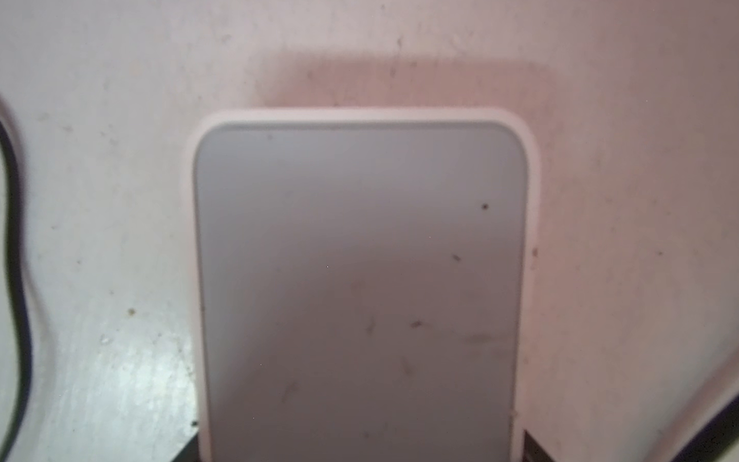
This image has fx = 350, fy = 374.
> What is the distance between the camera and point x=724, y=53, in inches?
3.4 inches.
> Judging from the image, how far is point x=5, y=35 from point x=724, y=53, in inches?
6.8 inches.
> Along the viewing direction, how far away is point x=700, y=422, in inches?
3.9 inches.
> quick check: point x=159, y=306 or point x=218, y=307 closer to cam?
Point x=218, y=307.
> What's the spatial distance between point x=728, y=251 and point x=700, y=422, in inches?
1.8 inches.
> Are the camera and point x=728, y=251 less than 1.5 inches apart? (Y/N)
N.
